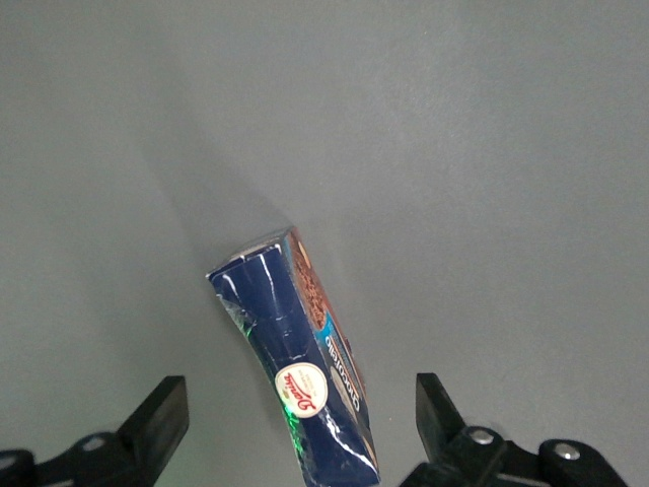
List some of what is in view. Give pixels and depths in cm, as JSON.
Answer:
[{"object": "cookie box", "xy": [300, 361], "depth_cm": 20.3}]

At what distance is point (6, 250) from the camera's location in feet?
1.04

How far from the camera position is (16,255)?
31.7 centimetres

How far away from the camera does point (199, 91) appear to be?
304 millimetres

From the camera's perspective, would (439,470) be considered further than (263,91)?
No

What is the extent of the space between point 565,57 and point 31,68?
0.41m

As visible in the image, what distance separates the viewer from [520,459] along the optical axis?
0.330ft

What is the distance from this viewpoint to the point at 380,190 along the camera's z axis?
32.1 cm

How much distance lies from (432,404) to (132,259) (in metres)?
0.28

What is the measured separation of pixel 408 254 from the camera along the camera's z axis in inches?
13.06

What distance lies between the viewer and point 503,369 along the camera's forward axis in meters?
0.35

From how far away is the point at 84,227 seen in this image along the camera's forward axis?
1.037ft

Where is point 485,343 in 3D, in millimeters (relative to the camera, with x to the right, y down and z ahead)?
(140, 84, 348)

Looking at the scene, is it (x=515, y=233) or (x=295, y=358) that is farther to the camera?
(x=515, y=233)

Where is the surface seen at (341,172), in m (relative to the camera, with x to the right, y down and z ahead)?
(0.011, -0.061, 0.317)

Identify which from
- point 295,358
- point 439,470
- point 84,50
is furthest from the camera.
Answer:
point 84,50

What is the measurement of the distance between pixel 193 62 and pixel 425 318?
0.919ft

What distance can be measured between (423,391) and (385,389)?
22.6 centimetres
